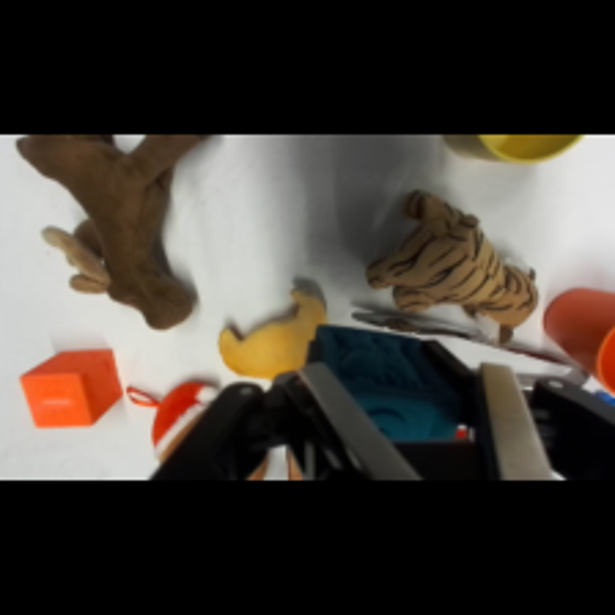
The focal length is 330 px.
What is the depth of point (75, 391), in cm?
30.0
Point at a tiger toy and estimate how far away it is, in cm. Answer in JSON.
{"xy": [457, 270], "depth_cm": 24.0}
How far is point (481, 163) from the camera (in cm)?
28.3
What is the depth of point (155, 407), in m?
0.352
